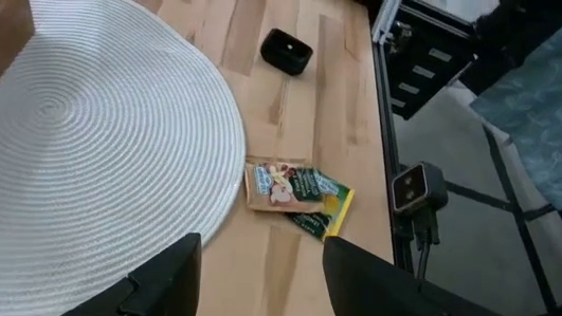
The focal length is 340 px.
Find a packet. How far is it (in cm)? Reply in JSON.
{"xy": [282, 185], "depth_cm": 33.1}
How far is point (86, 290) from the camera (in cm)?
24.0
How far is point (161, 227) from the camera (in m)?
0.280
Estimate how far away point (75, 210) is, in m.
0.267
